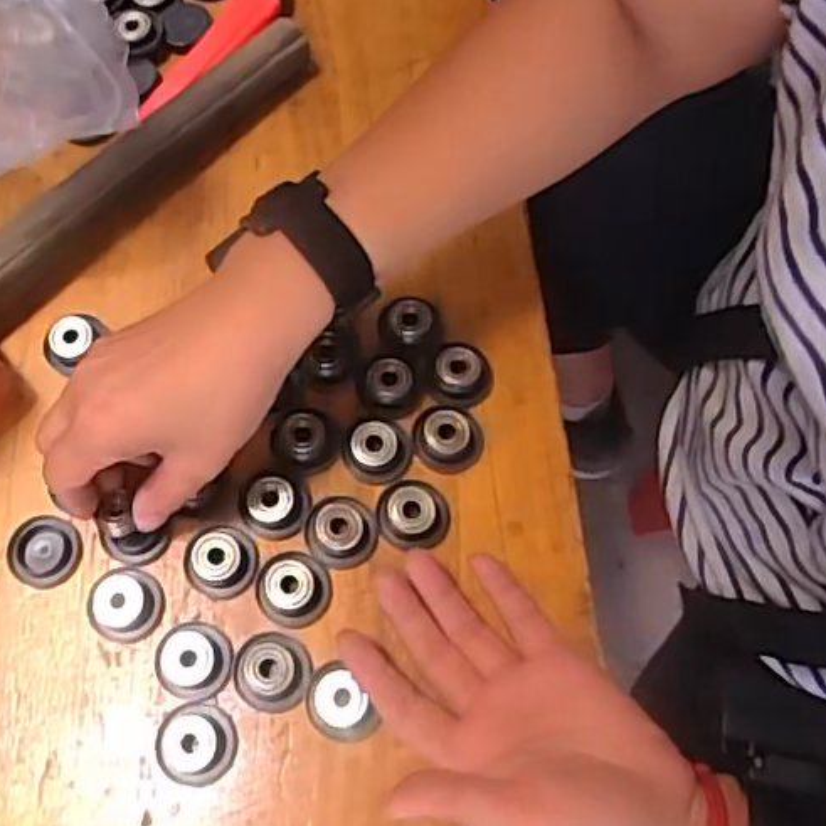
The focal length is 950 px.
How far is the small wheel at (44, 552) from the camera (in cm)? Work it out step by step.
Edge pixels: (6, 552), (81, 552)
Real size ~ 3.5 cm
Apparent size = 81 - 6 = 75 px
Distance from the camera = focal length * real size / apparent size = 950 * 3.5 / 75 = 44.3 cm
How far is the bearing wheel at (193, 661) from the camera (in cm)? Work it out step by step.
Edge pixels: (192, 623), (192, 699)
Real size ~ 3.4 cm
Apparent size = 699 - 623 = 76 px
Distance from the camera = focal length * real size / apparent size = 950 * 3.4 / 76 = 42.5 cm
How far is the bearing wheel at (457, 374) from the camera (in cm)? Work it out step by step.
Edge pixels: (462, 342), (462, 406)
Real size ~ 3.2 cm
Apparent size = 406 - 342 = 64 px
Distance from the camera = focal length * real size / apparent size = 950 * 3.2 / 64 = 47.5 cm
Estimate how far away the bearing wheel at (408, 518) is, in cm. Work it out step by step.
Edge pixels: (376, 514), (449, 514)
Real size ~ 3.4 cm
Apparent size = 449 - 376 = 73 px
Distance from the camera = focal length * real size / apparent size = 950 * 3.4 / 73 = 44.2 cm
